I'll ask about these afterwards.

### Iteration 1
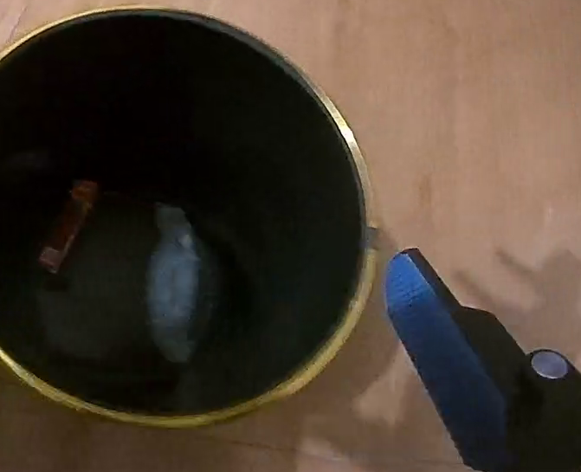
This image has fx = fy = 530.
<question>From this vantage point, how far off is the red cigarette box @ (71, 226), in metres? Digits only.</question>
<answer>0.438</answer>
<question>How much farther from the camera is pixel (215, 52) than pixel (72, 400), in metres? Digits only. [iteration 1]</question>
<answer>0.105</answer>
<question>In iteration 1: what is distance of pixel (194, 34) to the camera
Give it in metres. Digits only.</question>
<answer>0.310</answer>

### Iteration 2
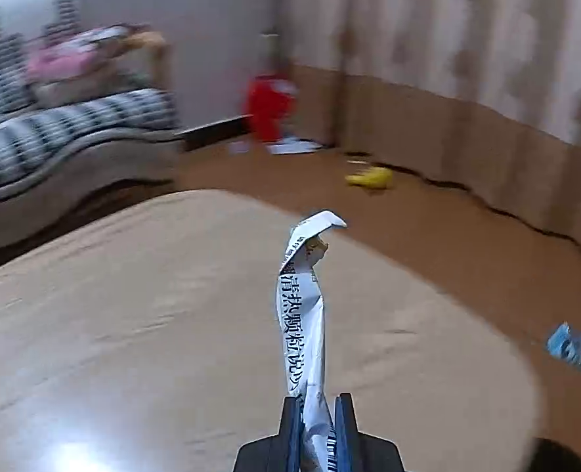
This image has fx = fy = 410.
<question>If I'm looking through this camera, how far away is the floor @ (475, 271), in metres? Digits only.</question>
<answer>1.192</answer>
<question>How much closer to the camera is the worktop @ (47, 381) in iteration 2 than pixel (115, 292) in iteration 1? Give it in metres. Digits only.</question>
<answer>0.177</answer>
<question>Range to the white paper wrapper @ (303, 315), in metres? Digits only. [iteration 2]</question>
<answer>0.133</answer>
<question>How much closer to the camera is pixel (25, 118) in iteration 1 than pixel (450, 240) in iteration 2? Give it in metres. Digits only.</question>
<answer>1.023</answer>
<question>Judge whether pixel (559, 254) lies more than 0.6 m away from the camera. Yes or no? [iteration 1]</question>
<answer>yes</answer>
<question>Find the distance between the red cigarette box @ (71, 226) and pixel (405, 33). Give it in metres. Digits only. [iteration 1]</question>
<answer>0.560</answer>
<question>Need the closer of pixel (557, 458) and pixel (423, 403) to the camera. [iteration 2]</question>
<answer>pixel (423, 403)</answer>
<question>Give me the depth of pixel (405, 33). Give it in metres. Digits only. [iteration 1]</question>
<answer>0.746</answer>
